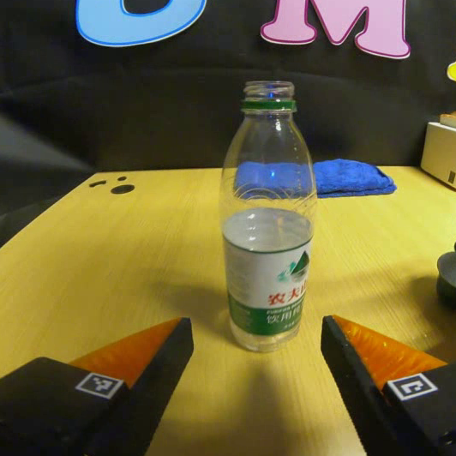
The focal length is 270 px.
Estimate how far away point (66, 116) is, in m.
0.465
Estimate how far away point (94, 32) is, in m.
0.367
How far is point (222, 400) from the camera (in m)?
0.146
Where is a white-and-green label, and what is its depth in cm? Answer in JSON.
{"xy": [265, 275], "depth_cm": 15.8}
